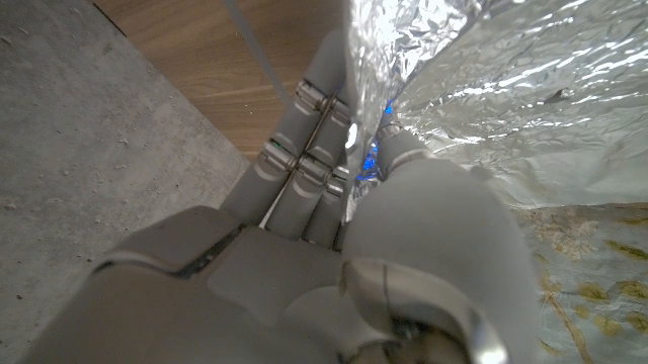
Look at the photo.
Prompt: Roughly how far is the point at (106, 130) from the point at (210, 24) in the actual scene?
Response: 238 mm.

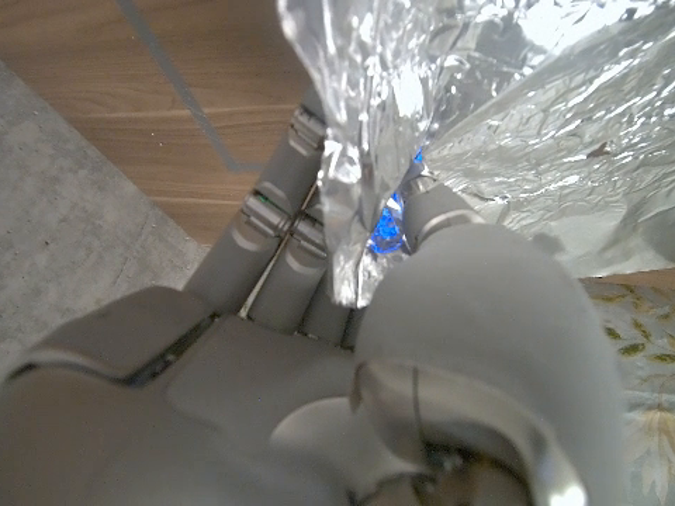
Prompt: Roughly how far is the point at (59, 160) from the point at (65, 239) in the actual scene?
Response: 108 mm.

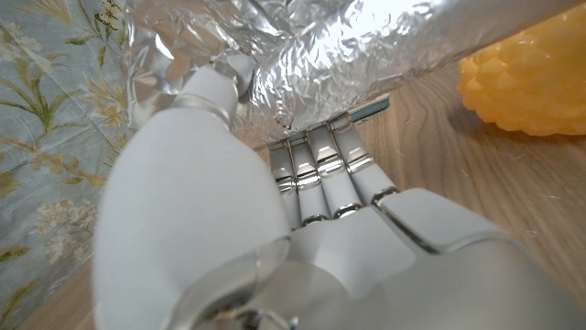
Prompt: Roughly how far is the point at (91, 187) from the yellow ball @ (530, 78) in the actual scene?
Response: 590 mm.

